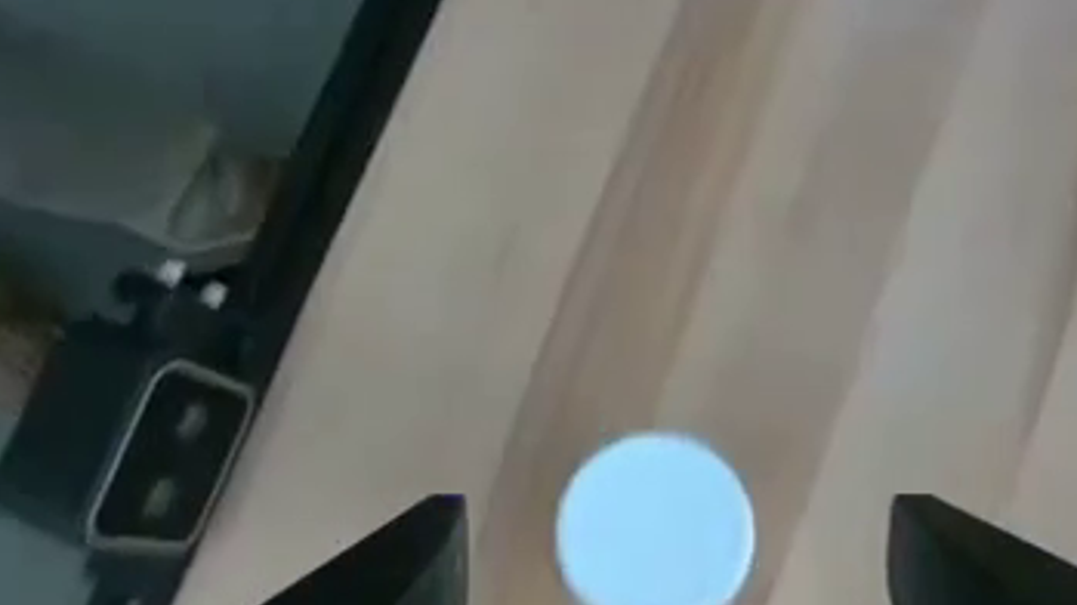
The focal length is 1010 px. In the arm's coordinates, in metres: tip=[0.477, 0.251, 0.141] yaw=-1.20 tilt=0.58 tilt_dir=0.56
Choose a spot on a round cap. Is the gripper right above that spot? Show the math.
Round cap: at (655, 517)
Where the gripper would land: (709, 570)
Gap right in the image: about -0.010 m
Gap up in the image: about 0.009 m
Image right, in the arm's axes = (cos(yaw), sin(yaw)) = (cos(-1.20), sin(-1.20)) = (0.362, -0.932)
Image up, in the arm's axes = (-sin(yaw), cos(yaw)) = (0.932, 0.362)
Move = gap right * image right + gap up * image up = -0.010 * (0.362, -0.932) + 0.009 * (0.932, 0.362) = (0.005, 0.013) m
Target = tip + move = (0.477, 0.251) + (0.005, 0.013) = (0.482, 0.264) m
Distance to move = sqrt(0.005^2 + 0.013^2) = 0.014 m
Lined up (within 0.02 m)? 0.014 < 0.02, so yes
